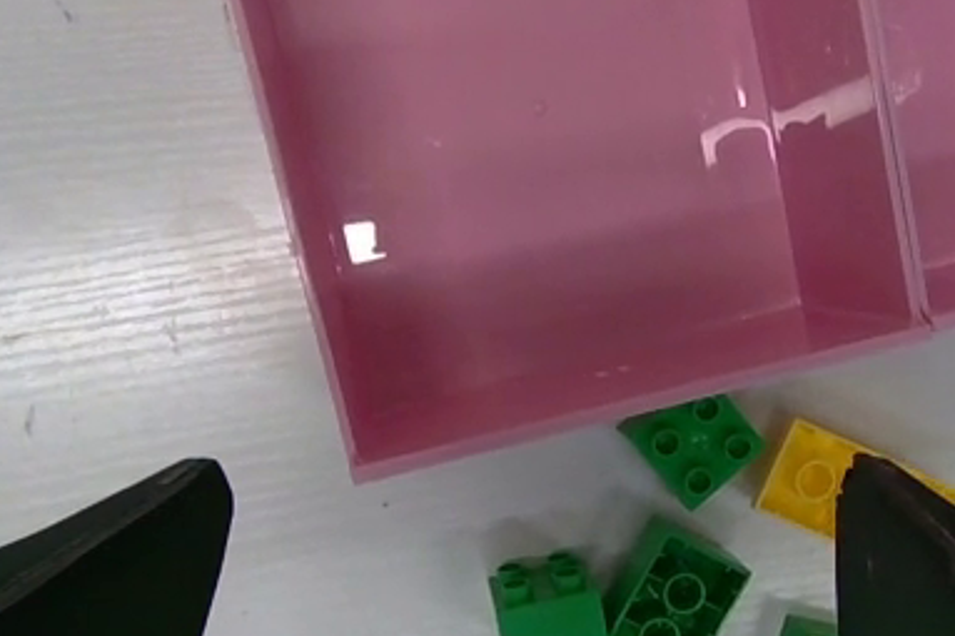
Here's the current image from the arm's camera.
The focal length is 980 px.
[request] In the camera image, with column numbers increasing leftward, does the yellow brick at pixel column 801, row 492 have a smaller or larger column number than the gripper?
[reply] smaller
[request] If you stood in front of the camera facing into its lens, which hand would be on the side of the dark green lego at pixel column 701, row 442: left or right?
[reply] left
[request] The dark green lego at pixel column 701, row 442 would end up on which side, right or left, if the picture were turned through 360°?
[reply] right
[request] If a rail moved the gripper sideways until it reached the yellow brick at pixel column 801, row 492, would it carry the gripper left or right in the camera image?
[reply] right
